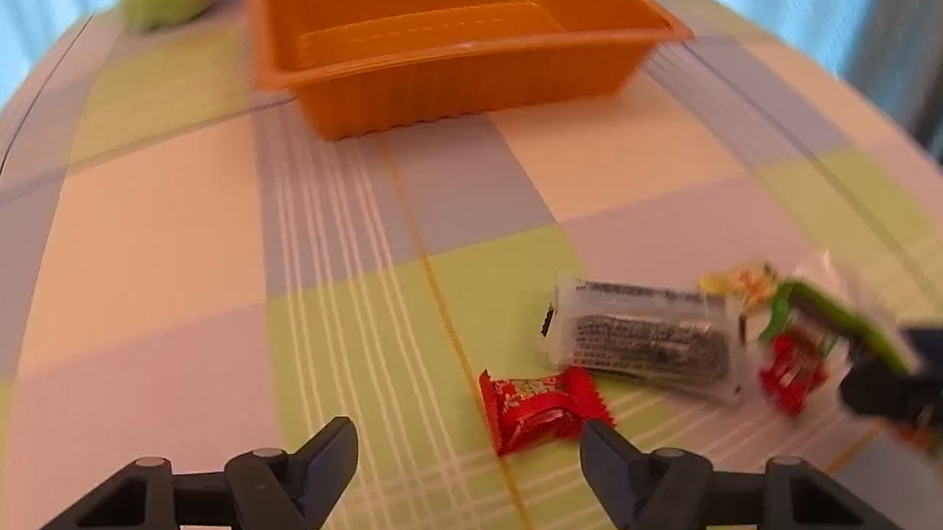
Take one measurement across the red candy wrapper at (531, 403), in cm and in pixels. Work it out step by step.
True size ~ 4.2 cm
Edges: (486, 414), (595, 389)
Size in the image = sqrt((595 - 486)**2 + (414 - 389)**2) = 112 px
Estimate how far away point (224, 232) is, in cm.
26.0
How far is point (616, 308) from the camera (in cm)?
21.0
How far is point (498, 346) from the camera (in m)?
0.223
